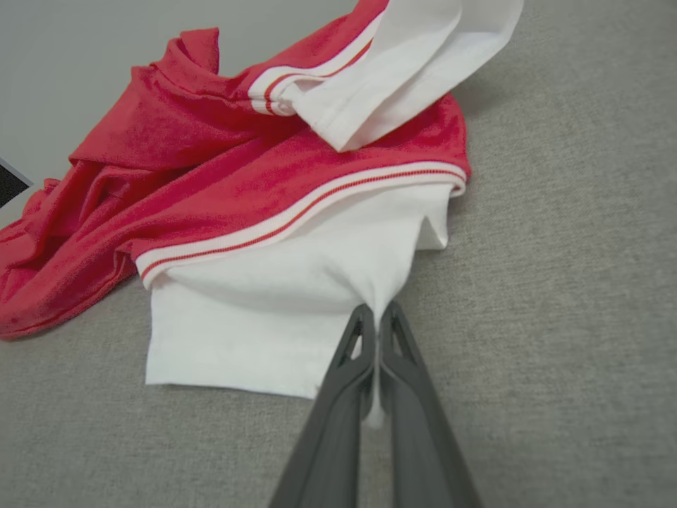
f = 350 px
i need the depth for the spot at 498,19
In cm, please.

Approx. 13.5cm.

Depth-wise, how much farther is the spot at 115,64 than the spot at 638,487 in cm?

Approx. 61.4cm.

Camera distance of the spot at 180,478 in cm?

Approx. 12.2cm.

depth check: the spot at 180,53 beyond the spot at 198,285? Yes or no?

Yes.

How far away does the spot at 493,406 sit from the point where this was shot in cm?

Approx. 9.1cm.

What's the distance between the spot at 498,19 and the spot at 115,64 in cm?

Approx. 77.9cm.

Can you estimate how far the spot at 180,53 is from the spot at 180,478 in cm?

Approx. 20.1cm.

